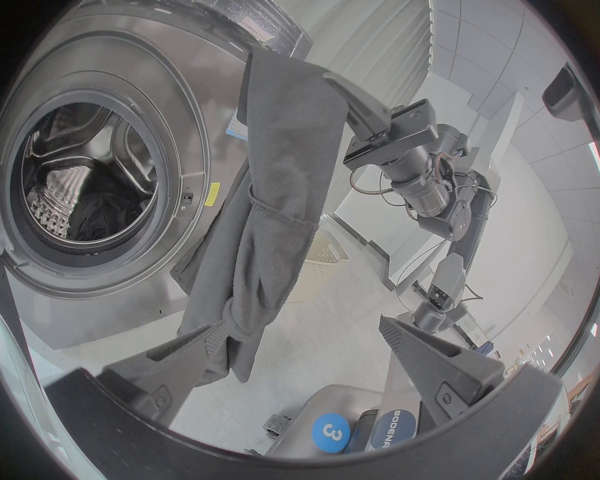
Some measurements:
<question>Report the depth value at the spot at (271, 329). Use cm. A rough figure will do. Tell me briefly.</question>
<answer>Relative to the camera, the spot at (271, 329) sits at a depth of 64 cm.</answer>
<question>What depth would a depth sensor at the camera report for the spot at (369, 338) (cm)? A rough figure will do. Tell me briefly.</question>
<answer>Seen from the camera, the spot at (369, 338) lies at a depth of 87 cm.</answer>
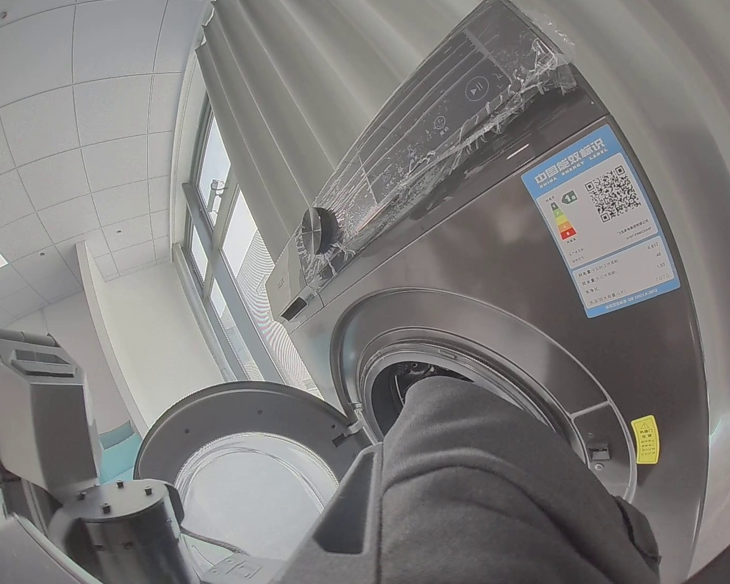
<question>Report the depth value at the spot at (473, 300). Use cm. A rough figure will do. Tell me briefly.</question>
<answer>Relative to the camera, the spot at (473, 300) sits at a depth of 22 cm.</answer>
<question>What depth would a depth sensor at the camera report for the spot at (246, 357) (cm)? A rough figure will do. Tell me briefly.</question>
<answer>Seen from the camera, the spot at (246, 357) lies at a depth of 326 cm.</answer>
